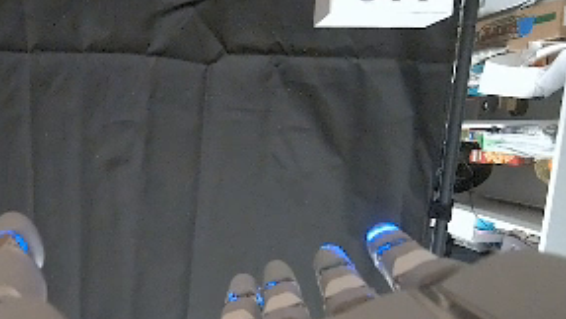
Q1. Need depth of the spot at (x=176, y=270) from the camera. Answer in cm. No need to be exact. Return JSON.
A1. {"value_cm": 73}

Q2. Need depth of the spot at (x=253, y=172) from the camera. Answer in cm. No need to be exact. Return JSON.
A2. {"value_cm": 73}

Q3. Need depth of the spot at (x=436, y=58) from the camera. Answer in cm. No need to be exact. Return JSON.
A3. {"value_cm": 79}

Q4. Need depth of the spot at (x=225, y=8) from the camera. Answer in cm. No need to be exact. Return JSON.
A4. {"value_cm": 69}

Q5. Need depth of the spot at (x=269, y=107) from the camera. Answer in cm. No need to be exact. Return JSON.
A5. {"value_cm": 72}

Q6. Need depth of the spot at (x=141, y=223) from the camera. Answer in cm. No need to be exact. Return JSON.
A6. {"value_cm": 71}

